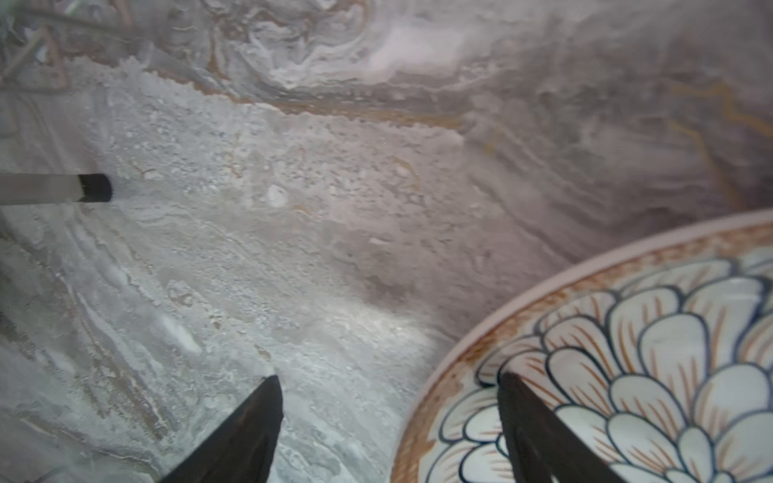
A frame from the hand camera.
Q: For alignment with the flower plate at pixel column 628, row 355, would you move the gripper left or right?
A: That's right.
